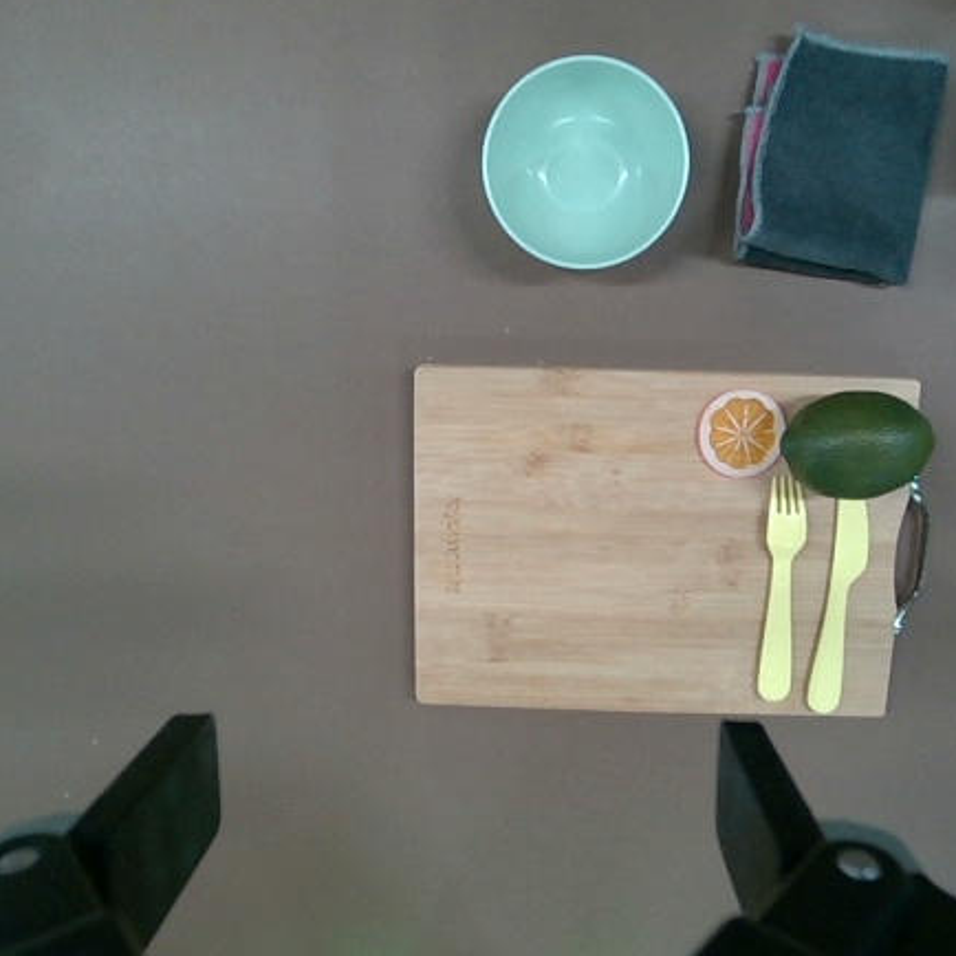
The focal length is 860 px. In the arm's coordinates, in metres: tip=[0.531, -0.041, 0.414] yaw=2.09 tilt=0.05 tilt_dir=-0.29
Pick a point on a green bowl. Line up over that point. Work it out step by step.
Green bowl: at (587, 142)
Where the gripper would land: (532, 428)
Error right in the picture ≈ 0.036 m
Error up in the picture ≈ 0.181 m
Picture right, in the arm's axes = (cos(yaw), sin(yaw)) = (cos(2.09), sin(2.09)) = (-0.496, 0.868)
Picture up, in the arm's axes = (-sin(yaw), cos(yaw)) = (-0.868, -0.496)
Move = error right × picture right + error up × picture up = 0.036 × (-0.496, 0.868) + 0.181 × (-0.868, -0.496) = (-0.175, -0.059) m
Target = tip + move = (0.531, -0.041) + (-0.175, -0.059) = (0.356, -0.100) m
Length of the move = √((-0.175)² + (-0.059)²) = 0.185 m
Lined up to begin with (within 0.02 m)? 0.185 ≥ 0.02, so no
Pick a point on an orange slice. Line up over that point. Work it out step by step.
Orange slice: at (739, 426)
Where the gripper would land: (532, 428)
Error right in the picture ≈ 0.134 m
Error up in the picture ≈ 0.002 m
Picture right, in the arm's axes = (cos(yaw), sin(yaw)) = (cos(2.09), sin(2.09)) = (-0.496, 0.868)
Picture up, in the arm's axes = (-sin(yaw), cos(yaw)) = (-0.868, -0.496)
Move = error right × picture right + error up × picture up = 0.134 × (-0.496, 0.868) + 0.002 × (-0.868, -0.496) = (-0.068, 0.115) m
Target = tip + move = (0.531, -0.041) + (-0.068, 0.115) = (0.463, 0.074) m
Length of the move = √((-0.068)² + 0.115²) = 0.134 m
Lined up to begin with (within 0.02 m)? 0.134 ≥ 0.02, so no
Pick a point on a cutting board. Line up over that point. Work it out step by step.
Cutting board: at (593, 569)
Where the gripper would land: (532, 428)
Error right in the picture ≈ 0.039 m
Error up in the picture ≈ -0.096 m
Picture right, in the arm's axes = (cos(yaw), sin(yaw)) = (cos(2.09), sin(2.09)) = (-0.496, 0.868)
Picture up, in the arm's axes = (-sin(yaw), cos(yaw)) = (-0.868, -0.496)
Move = error right × picture right + error up × picture up = 0.039 × (-0.496, 0.868) + (-0.096) × (-0.868, -0.496) = (0.064, 0.081) m
Target = tip + move = (0.531, -0.041) + (0.064, 0.081) = (0.595, 0.040) m
Length of the move = √(0.064² + 0.081²) = 0.103 m
Lined up to begin with (within 0.02 m)? 0.103 ≥ 0.02, so no
